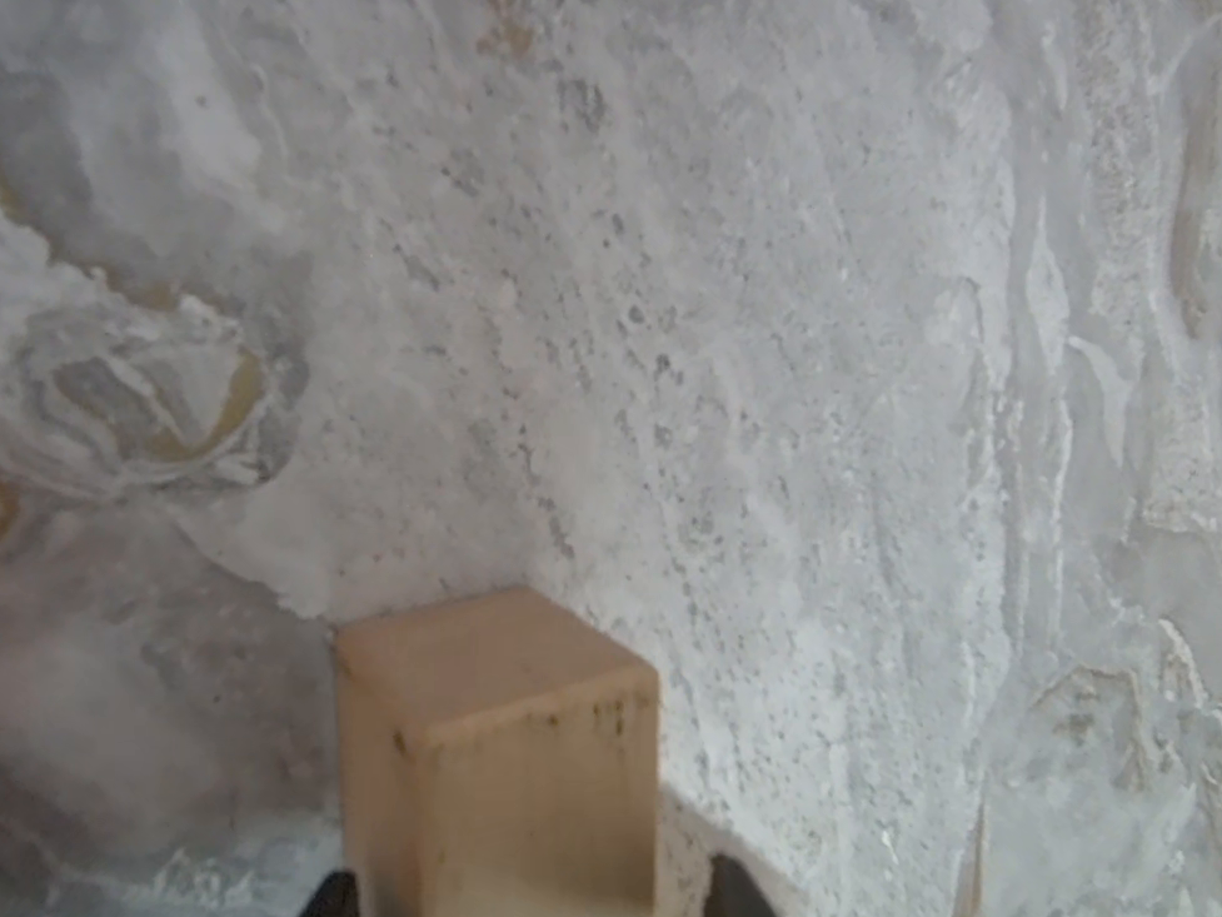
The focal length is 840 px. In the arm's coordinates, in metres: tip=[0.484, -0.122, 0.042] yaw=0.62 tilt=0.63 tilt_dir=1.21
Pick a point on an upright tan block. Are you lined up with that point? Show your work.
Upright tan block: at (500, 759)
Going straight down, the gripper lands at: (534, 897)
Gap right in the image ≈ -0.007 m
Gap up in the image ≈ 0.020 m
Image right, in the arm's axes = (cos(yaw), sin(yaw)) = (cos(0.62), sin(0.62)) = (0.814, 0.581)
Image up, in the arm's axes = (-sin(yaw), cos(yaw)) = (-0.581, 0.814)
Move = gap right * image right + gap up * image up = -0.007 * (0.814, 0.581) + 0.020 * (-0.581, 0.814) = (-0.017, 0.012) m
Goal = tip + move = (0.484, -0.122) + (-0.017, 0.012) = (0.467, -0.110) m
Distance to move = sqrt((-0.017)^2 + 0.012^2) = 0.021 m
Lined up (within 0.02 m)? 0.021 >= 0.02, so no
